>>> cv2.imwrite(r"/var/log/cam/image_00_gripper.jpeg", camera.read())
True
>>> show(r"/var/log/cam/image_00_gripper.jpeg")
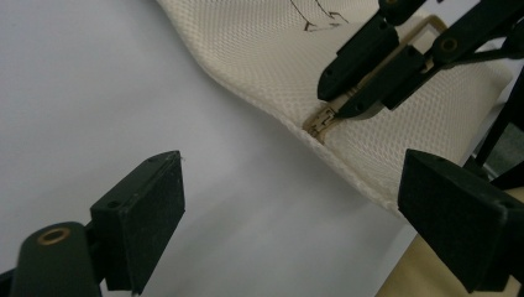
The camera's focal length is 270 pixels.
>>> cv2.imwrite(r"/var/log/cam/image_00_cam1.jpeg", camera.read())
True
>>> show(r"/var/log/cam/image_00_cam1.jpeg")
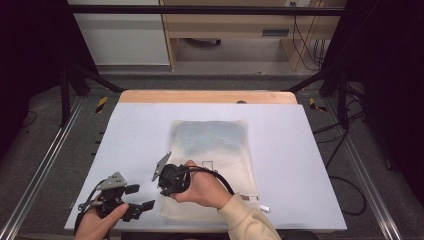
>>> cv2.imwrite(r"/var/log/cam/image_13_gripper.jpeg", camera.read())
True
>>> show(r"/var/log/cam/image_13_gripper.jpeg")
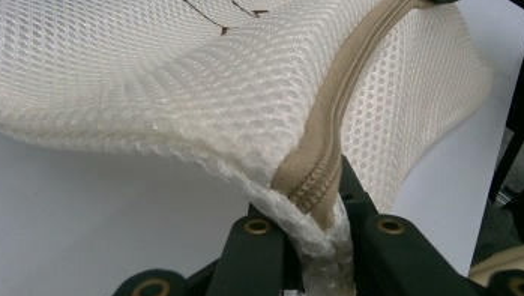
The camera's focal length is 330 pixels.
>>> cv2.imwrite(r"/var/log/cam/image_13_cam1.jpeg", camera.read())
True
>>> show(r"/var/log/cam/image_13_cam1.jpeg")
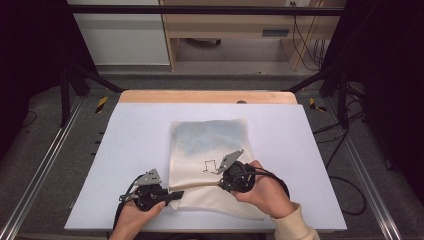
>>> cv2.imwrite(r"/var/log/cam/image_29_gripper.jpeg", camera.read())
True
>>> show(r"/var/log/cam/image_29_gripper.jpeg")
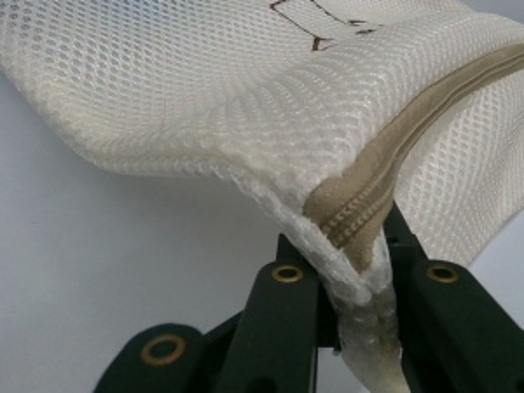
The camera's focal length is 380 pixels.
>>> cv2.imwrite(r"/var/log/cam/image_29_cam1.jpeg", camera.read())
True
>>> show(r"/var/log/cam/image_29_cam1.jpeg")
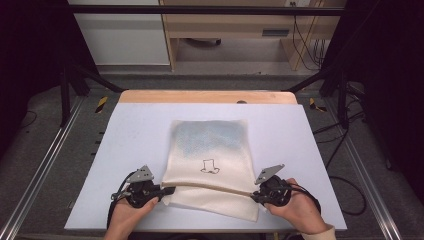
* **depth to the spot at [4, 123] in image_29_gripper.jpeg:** 17.4 centimeters.
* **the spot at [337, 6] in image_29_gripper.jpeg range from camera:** 25.1 centimeters.
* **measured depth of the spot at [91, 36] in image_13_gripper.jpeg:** 17.9 centimeters.
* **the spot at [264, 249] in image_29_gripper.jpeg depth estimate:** 16.1 centimeters.
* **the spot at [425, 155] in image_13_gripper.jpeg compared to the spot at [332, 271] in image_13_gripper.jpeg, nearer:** The spot at [332, 271] in image_13_gripper.jpeg.
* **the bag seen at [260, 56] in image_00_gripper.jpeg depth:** 21.2 centimeters.
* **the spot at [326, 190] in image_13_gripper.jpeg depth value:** 8.0 centimeters.
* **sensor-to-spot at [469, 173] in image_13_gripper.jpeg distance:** 21.6 centimeters.
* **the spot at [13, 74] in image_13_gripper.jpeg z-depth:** 13.5 centimeters.
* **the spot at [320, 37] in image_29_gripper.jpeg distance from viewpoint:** 22.8 centimeters.
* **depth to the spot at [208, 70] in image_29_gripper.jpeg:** 19.3 centimeters.
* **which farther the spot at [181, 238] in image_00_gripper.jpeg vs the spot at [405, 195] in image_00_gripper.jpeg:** The spot at [181, 238] in image_00_gripper.jpeg.
